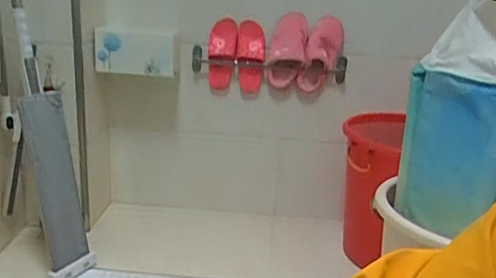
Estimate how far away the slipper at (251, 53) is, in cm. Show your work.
Edges: (253, 21), (246, 94)
True span across the view ~ 22.3 cm
Span in the image = sqrt((253 - 246)**2 + (94 - 21)**2) = 73 px
Focal length ~ 490 px
Depth = focal length * true span / span in the image = 490 * 22.3 / 73 = 149.7 cm
